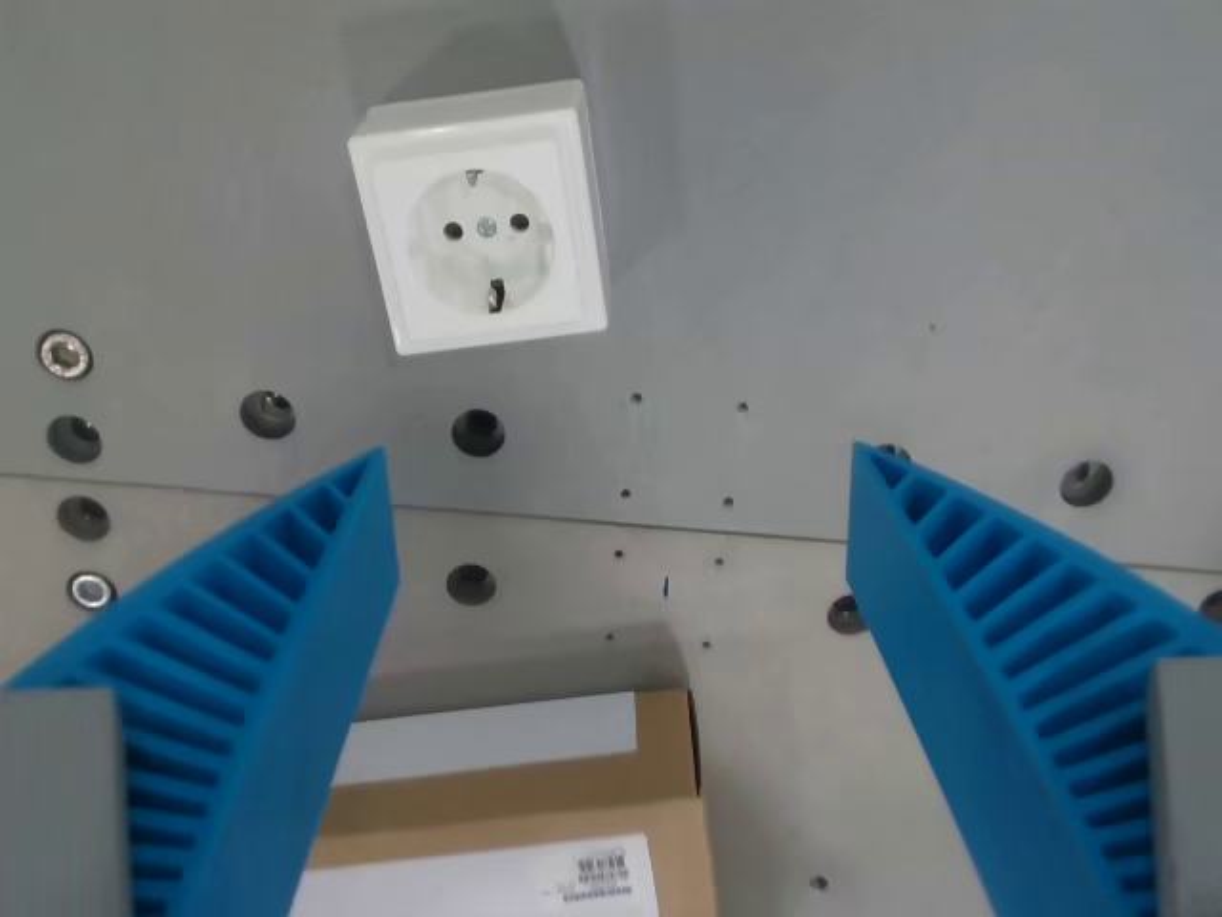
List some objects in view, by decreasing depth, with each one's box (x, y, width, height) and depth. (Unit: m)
cardboard box: [292, 692, 424, 225]; 0.382 m
white power socket: [349, 80, 258, 273]; 0.322 m

